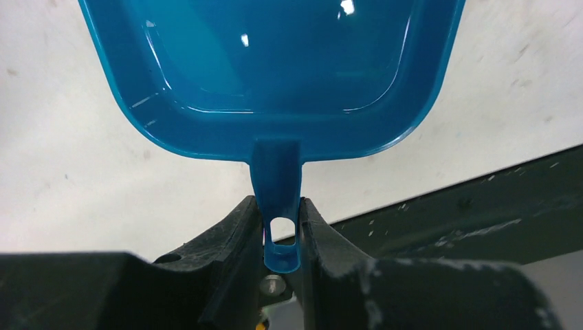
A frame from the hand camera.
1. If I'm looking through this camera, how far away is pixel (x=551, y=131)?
10.5 in.
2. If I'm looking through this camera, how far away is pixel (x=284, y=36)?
4.3 in.
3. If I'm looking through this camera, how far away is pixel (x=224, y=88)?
4.7 in.
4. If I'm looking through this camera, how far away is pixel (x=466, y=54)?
9.3 in.
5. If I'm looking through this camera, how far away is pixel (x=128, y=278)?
1.4 in.
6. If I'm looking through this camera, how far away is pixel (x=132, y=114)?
4.2 in.
